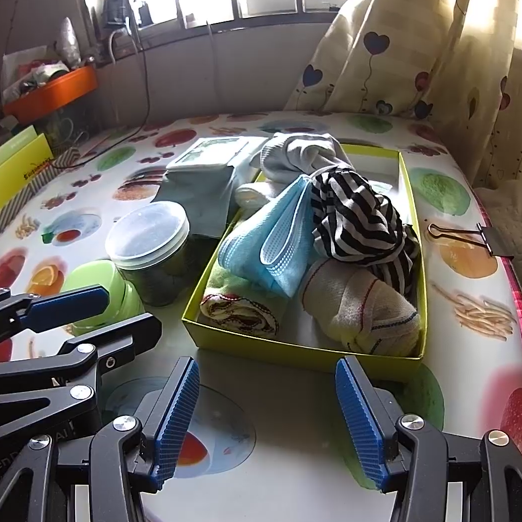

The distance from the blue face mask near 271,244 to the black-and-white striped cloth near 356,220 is 5.4 cm.
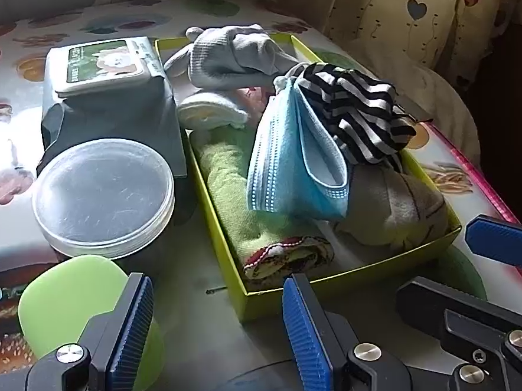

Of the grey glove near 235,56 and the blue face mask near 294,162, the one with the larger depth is the grey glove.
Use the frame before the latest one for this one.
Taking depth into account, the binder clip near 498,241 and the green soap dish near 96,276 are 37.0 cm apart.
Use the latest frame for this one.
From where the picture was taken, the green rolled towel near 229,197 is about 19.4 cm away.
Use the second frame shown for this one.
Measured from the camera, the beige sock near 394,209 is 18.9 cm away.
